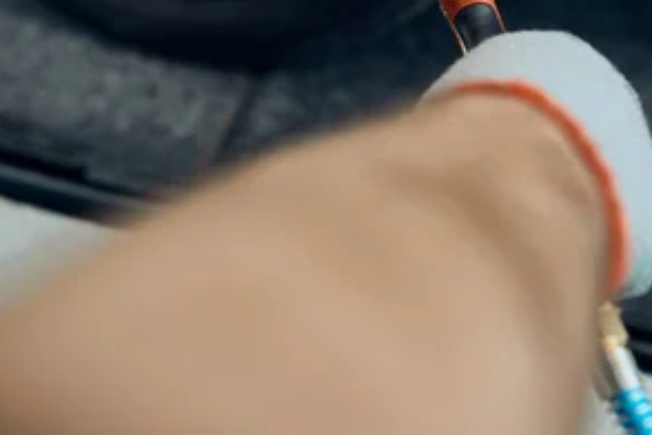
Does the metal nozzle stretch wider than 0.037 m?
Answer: No
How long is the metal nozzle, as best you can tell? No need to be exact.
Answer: 0.04 m
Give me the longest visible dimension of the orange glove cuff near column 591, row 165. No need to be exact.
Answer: 0.09 m
